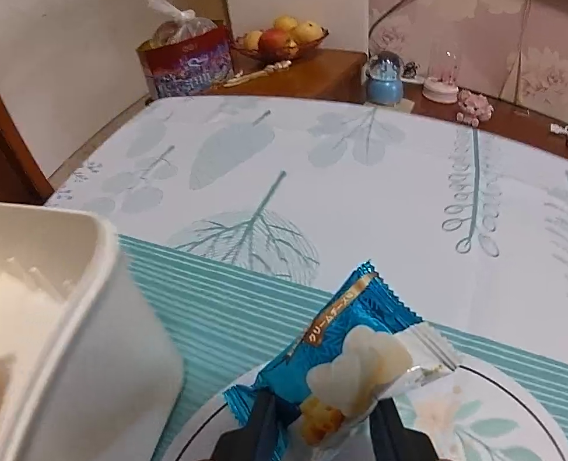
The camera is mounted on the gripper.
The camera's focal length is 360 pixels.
Depth comparison between point (479, 330) and point (368, 172): which is farther?
Point (368, 172).
Between point (54, 148) and point (224, 231), what's the distance, in cm? A rough figure will do. Spell it out.
One hundred eighty-eight centimetres.
Give me the range from the camera to point (224, 231). Report lengths in cm. A rough figure will do. Spell it out.
Twenty-three centimetres.
Estimate, in the real 3D scene, the distance from point (479, 330) to point (207, 35). Report lengths in cm. A rough figure will do. Spell it out.
Eighty-seven centimetres.
If I'm looking through this camera, how far away is point (54, 148), in cm? A rough figure will do. Spell it out.
One hundred sixty centimetres.
Judging from the image, how far is point (214, 115) from point (528, 260), in cm? A rough figure will do. Spell it out.
Thirty centimetres.
Please verify whether the lens is less than 200 centimetres from point (207, 35).
Yes.
